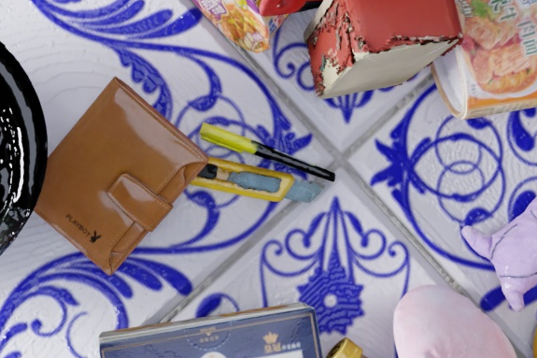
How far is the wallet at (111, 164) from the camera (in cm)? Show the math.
Opposite edges: (165, 117), (63, 237)
True size ≈ 13.0 cm
Size in pixels = √((165 − 63)² + (237 − 117)²) = 157 px
Focal length ≈ 860 px
Distance = focal length × true size / size in pixels = 860 × 13.0 / 157 = 71.2 cm
